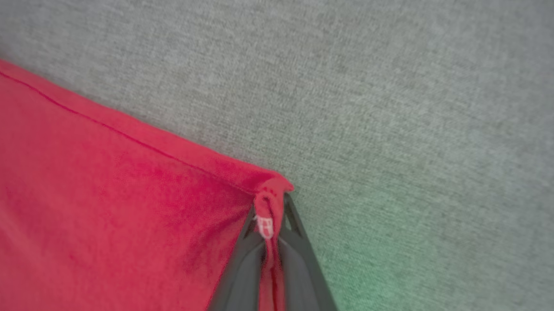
Depth estimate for the garment at (104, 217), please. Answer in m. approximately 0.088 meters
Estimate the distance from the camera to the point at (305, 78). Answer in m. approximately 0.095 meters
Depth reading at the point at (45, 69)? Answer in m. approximately 0.093 meters
How far would I have to move to get from the point at (351, 93) to the point at (471, 27) in a straight line? Answer in m. approximately 0.058 meters
What is the direct line distance between the point at (406, 204) and the garment at (104, 217)? Answer in m. approximately 0.120 meters
I'm wondering how far the point at (344, 173) is from the point at (458, 14). Answer in m. approximately 0.082 meters
